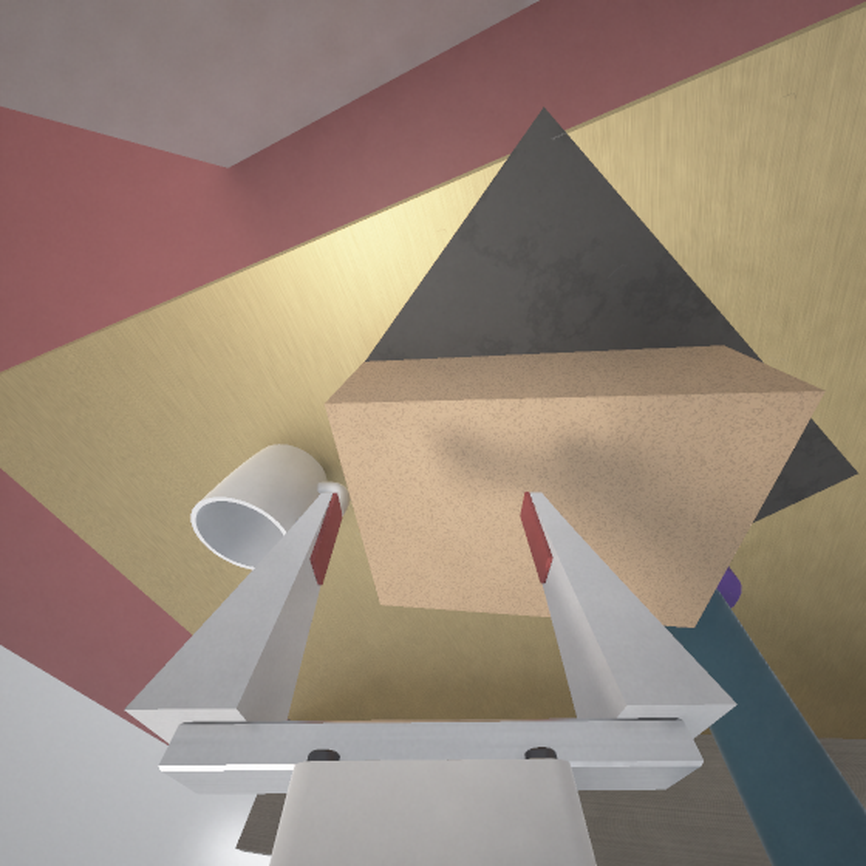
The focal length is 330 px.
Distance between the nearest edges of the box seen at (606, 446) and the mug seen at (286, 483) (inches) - 0.9 inches
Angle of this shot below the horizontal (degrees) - 58 degrees
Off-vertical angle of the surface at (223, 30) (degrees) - 0 degrees
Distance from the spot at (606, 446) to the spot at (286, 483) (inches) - 8.8 inches
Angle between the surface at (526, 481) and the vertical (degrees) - 90 degrees
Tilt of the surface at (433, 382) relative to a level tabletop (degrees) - 90 degrees
